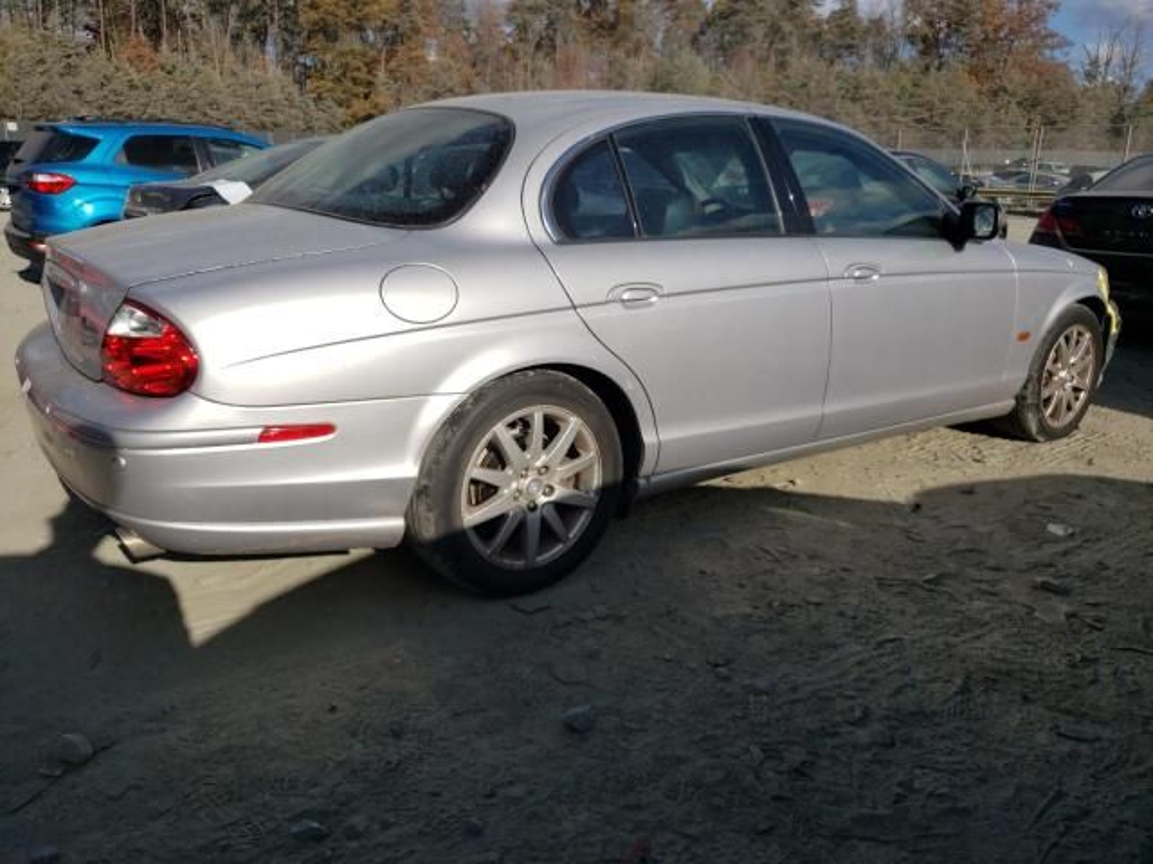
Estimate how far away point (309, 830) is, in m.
2.328
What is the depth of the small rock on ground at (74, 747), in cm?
260.5
